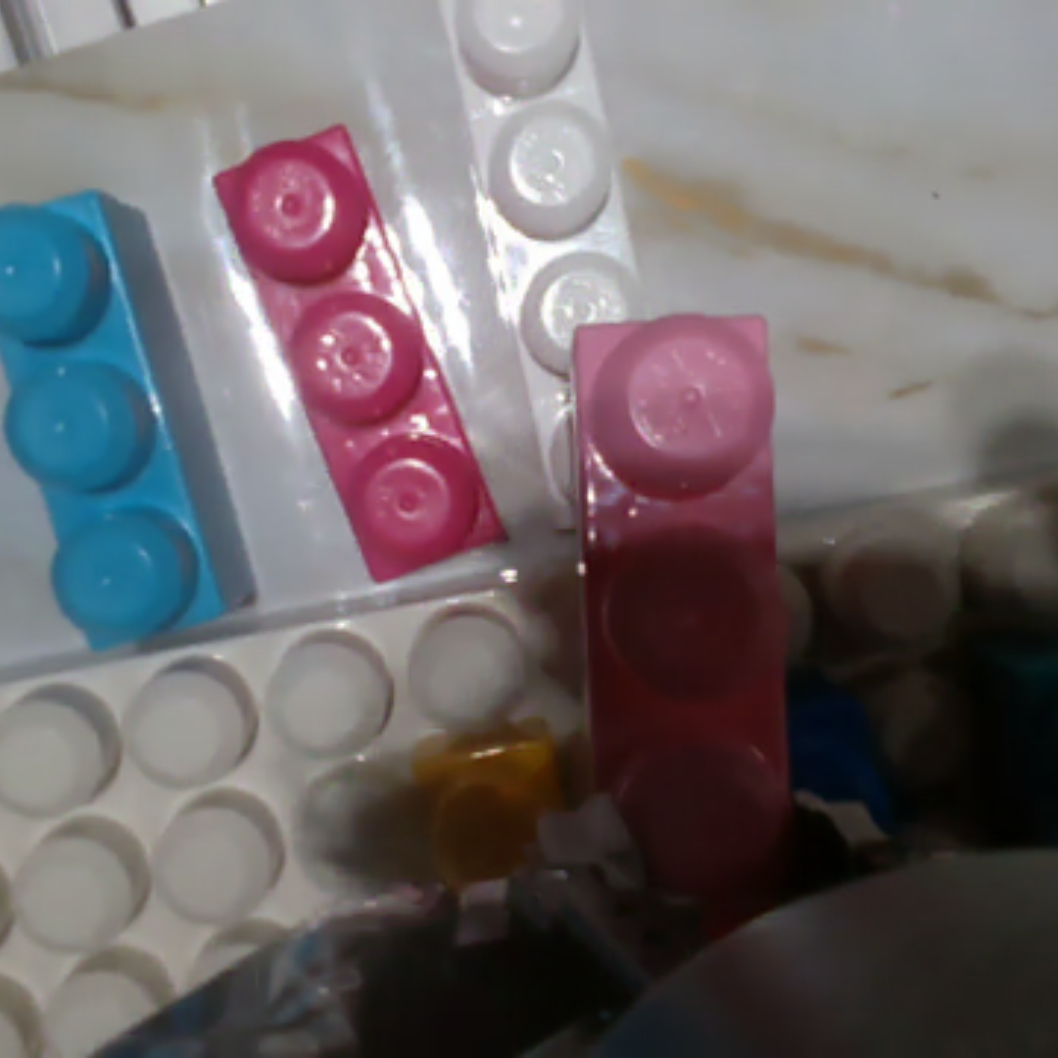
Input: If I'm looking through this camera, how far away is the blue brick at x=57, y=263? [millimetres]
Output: 265 mm
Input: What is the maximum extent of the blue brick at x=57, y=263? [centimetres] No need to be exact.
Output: 9 cm
